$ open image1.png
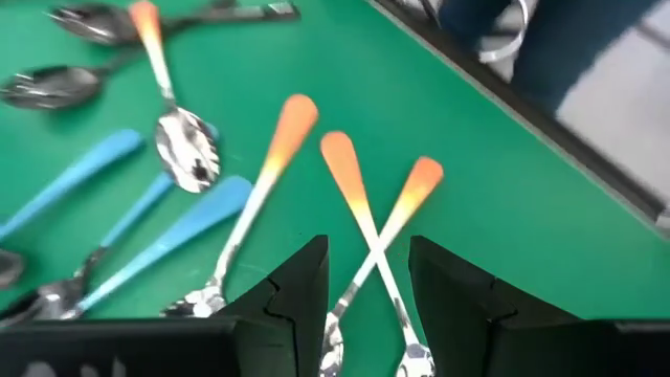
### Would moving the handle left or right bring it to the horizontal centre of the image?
right

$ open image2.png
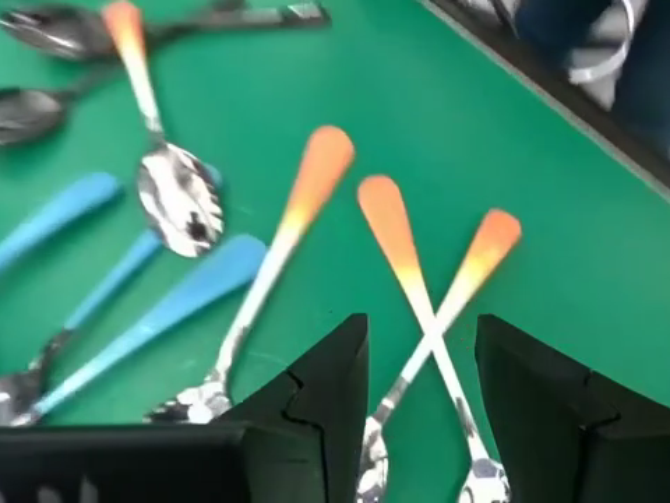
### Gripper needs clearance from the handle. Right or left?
right

